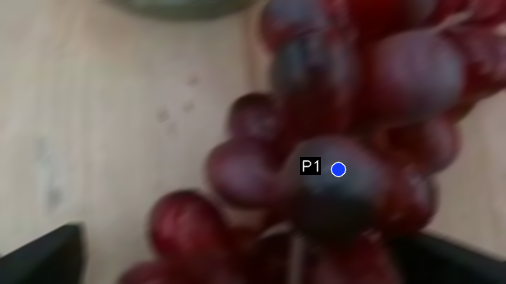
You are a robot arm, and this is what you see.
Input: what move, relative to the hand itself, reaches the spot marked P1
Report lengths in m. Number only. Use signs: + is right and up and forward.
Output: (+0.015, +0.029, -0.028)
